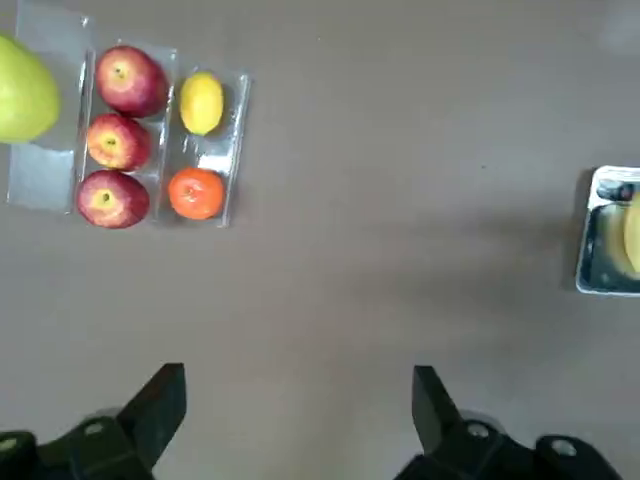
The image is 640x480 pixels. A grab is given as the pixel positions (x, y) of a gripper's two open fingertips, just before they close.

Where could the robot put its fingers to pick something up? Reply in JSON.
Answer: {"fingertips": [[197, 161], [199, 224]]}

